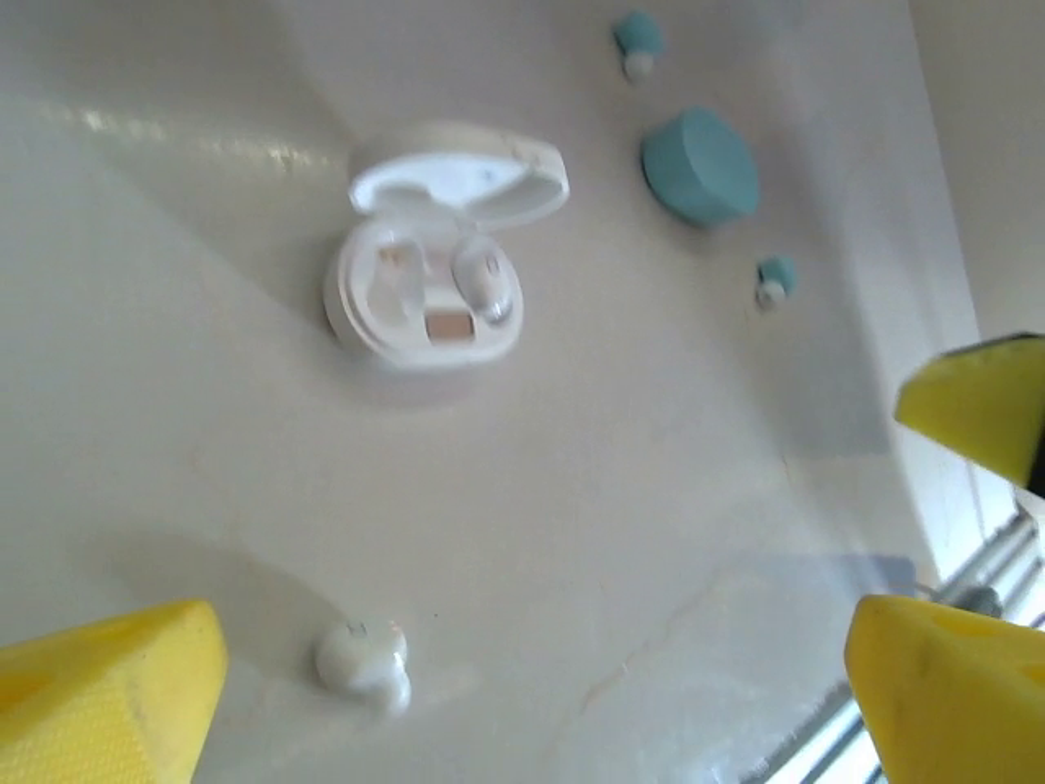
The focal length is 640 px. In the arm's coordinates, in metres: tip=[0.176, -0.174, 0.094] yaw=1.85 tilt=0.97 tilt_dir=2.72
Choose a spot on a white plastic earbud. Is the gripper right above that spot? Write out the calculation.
White plastic earbud: pixel (361, 657)
Where the gripper would land: (298, 598)
Gap right in the image ≈ 0.011 m
Gap up in the image ≈ -0.013 m
Image right, in the arm's axes = (cos(yaw), sin(yaw)) = (cos(1.85), sin(1.85)) = (-0.276, 0.961)
Image up, in the arm's axes = (-sin(yaw), cos(yaw)) = (-0.961, -0.276)
Move = gap right × image right + gap up × image up = 0.011 × (-0.276, 0.961) + (-0.013) × (-0.961, -0.276) = (0.009, 0.014) m
Target = tip + move = (0.176, -0.174) + (0.009, 0.014) = (0.185, -0.160) m
Distance to move = √(0.009² + 0.014²) = 0.017 m
Lined up (within 0.02 m)? 0.017 < 0.02, so yes
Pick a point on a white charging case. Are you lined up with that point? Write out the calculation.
White charging case: pixel (433, 183)
Where the gripper would land: (298, 598)
Gap right in the image ≈ 0.012 m
Gap up in the image ≈ 0.100 m
Image right, in the arm's axes = (cos(yaw), sin(yaw)) = (cos(1.85), sin(1.85)) = (-0.276, 0.961)
Image up, in the arm's axes = (-sin(yaw), cos(yaw)) = (-0.961, -0.276)
Move = gap right × image right + gap up × image up = 0.012 × (-0.276, 0.961) + 0.100 × (-0.961, -0.276) = (-0.099, -0.016) m
Target = tip + move = (0.176, -0.174) + (-0.099, -0.016) = (0.077, -0.190) m
Distance to move = √((-0.099)² + (-0.016)²) = 0.100 m
Lined up (within 0.02 m)? 0.100 ≥ 0.02, so no
